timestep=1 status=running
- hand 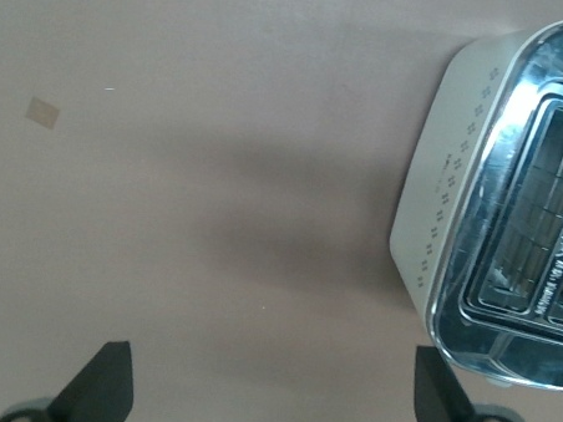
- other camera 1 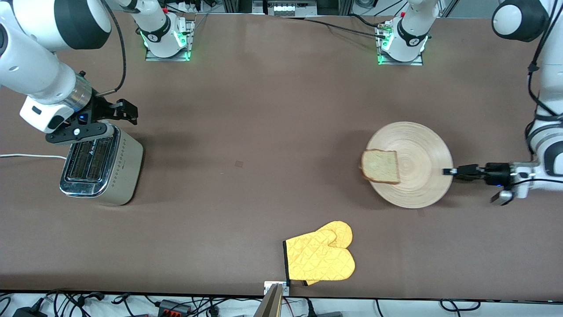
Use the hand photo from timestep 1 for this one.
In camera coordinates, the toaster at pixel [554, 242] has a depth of 312 millimetres.
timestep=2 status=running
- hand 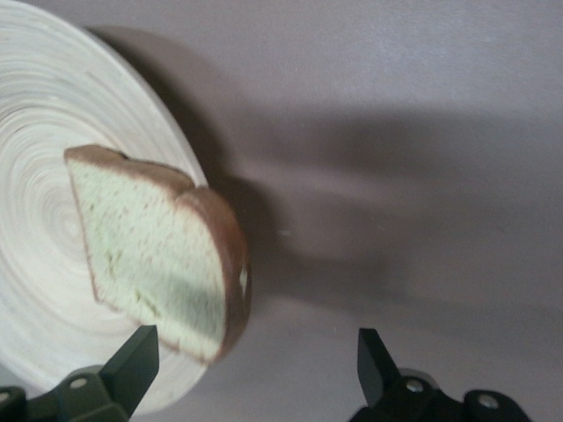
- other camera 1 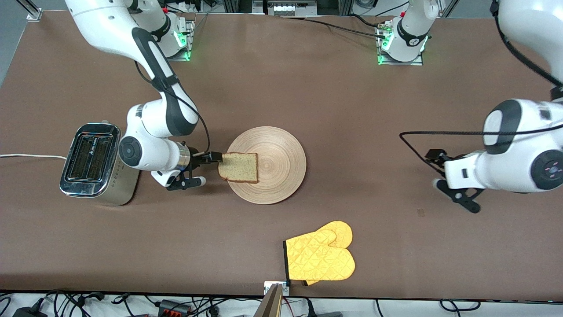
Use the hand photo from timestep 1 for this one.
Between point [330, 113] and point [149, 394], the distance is 378 millimetres.
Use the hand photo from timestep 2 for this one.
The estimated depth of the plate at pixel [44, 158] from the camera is 254 millimetres.
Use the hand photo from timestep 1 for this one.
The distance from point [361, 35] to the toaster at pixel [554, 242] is 258 millimetres.
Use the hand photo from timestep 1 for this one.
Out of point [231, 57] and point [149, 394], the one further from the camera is point [149, 394].
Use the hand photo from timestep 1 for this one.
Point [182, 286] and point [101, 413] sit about 404 millimetres from each other.
